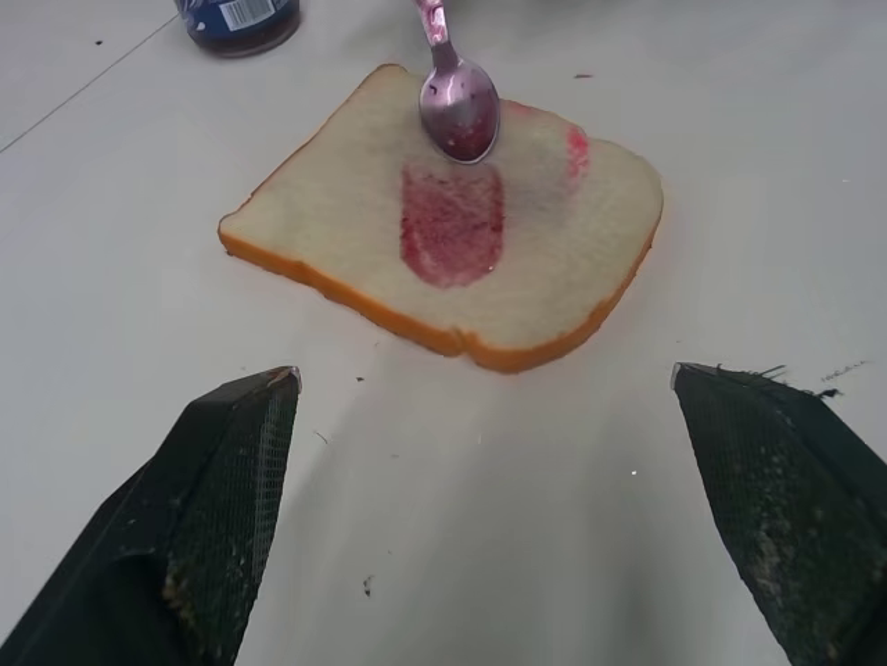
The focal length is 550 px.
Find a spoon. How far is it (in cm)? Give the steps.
Position in the image: (458, 97)
Edge pixels: (425, 82), (490, 80)
Size in pixels = √((490 - 425)² + (82 - 80)²) = 65 px
Actual size ≈ 2.2 cm
Distance from the camera = focal length × actual size / size in pixels = 550 × 2.2 / 65 = 18.6 cm
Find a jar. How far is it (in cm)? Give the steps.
Position in the image: (232, 28)
Edge pixels: (186, 28), (297, 28)
Size in pixels = 297 - 186 = 111 px
Actual size ≈ 5.2 cm
Distance from the camera = focal length × actual size / size in pixels = 550 × 5.2 / 111 = 25.8 cm
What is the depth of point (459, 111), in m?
0.18
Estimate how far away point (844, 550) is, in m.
0.06
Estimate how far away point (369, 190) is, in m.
0.20
